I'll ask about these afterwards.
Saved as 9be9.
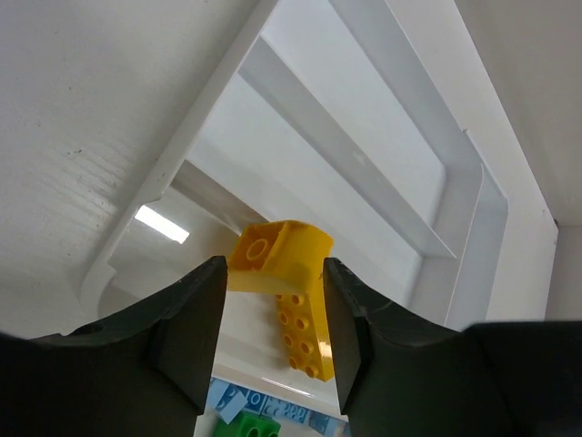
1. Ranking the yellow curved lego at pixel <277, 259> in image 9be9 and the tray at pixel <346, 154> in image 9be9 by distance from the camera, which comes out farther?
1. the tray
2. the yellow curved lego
1
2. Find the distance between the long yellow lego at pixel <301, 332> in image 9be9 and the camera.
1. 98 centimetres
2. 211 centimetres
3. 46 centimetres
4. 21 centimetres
4
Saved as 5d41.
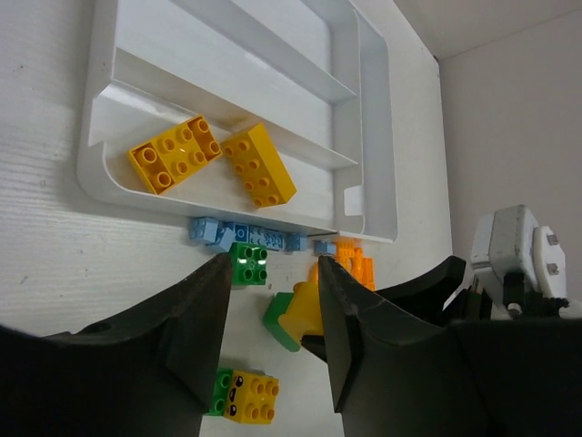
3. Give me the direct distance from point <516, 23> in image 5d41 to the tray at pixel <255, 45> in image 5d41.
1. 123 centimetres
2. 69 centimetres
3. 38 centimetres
2
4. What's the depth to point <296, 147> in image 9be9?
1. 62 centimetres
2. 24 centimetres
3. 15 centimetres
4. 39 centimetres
2
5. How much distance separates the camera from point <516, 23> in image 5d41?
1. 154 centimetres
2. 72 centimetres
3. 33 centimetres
2
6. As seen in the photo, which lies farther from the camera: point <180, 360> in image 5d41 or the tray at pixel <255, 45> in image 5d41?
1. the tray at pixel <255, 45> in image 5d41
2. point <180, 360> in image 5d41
1
